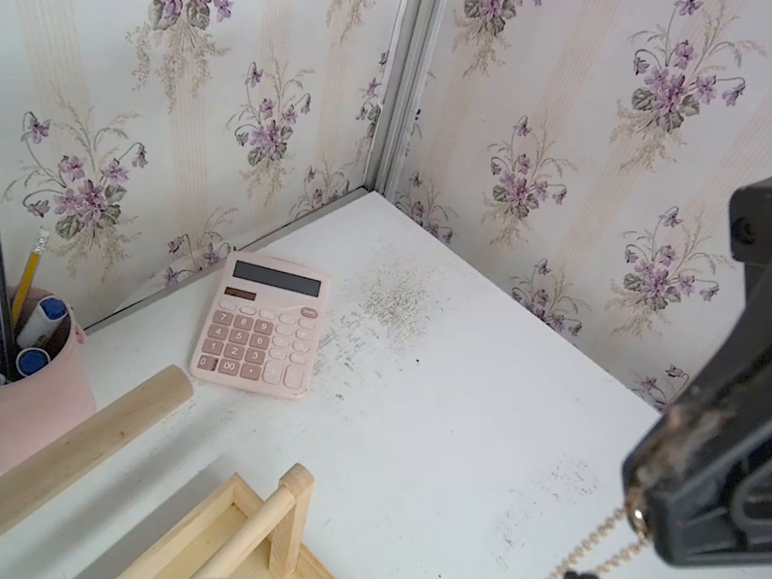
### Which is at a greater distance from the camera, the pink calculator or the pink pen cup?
pink calculator

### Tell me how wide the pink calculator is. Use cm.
12.0

